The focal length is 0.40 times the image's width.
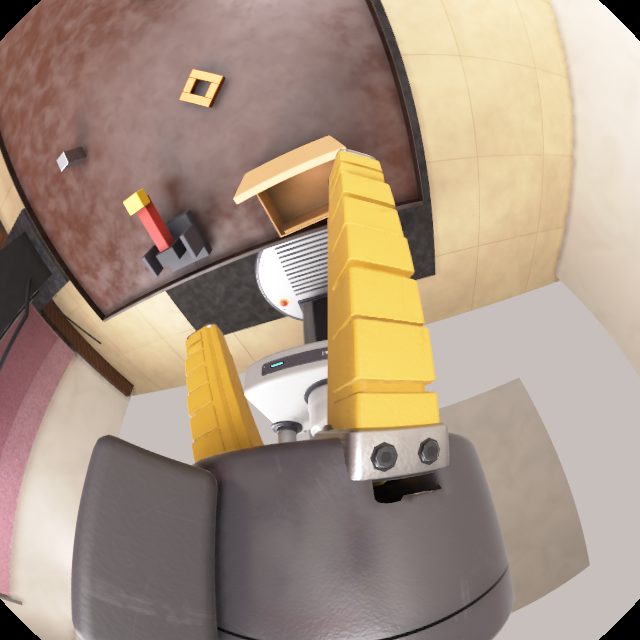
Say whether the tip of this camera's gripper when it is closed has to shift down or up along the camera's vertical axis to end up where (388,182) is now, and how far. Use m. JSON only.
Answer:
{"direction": "up", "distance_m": 0.246}

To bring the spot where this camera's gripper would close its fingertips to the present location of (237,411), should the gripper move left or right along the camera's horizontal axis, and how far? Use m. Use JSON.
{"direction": "left", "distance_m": 0.028}

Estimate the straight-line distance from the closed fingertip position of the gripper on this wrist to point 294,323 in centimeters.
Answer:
147.9

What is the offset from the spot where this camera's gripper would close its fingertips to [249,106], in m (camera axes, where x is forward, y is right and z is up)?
(0.167, -0.113, 0.341)

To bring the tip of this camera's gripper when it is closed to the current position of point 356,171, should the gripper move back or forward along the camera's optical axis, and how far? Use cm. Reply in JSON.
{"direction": "back", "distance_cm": 6.6}

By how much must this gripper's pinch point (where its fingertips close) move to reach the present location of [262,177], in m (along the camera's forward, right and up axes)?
(0.127, -0.065, 0.158)

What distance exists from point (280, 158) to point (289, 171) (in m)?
0.088

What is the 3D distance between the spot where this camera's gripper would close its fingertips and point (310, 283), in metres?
0.974

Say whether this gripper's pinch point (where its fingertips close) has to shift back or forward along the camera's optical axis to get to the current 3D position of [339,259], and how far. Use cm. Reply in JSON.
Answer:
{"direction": "back", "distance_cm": 8.0}

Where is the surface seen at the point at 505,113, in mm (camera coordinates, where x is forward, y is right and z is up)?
(756, 957, 1065)

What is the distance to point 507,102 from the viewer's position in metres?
0.709

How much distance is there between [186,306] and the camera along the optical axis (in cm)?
142.1

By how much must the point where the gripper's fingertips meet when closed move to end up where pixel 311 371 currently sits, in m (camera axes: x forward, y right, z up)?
(0.369, -0.014, -0.116)

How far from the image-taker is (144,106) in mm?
263

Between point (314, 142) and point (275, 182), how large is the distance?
0.114 metres

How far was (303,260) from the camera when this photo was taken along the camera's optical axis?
1023 mm

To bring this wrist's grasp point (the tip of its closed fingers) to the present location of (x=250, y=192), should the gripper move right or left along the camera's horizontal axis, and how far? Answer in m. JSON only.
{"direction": "left", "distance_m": 0.075}

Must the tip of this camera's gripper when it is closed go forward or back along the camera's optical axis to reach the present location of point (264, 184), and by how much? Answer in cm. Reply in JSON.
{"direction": "forward", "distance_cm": 11.3}

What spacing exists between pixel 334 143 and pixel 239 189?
129 millimetres

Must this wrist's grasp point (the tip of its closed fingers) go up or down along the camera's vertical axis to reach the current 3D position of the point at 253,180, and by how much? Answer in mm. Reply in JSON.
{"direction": "up", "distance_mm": 160}
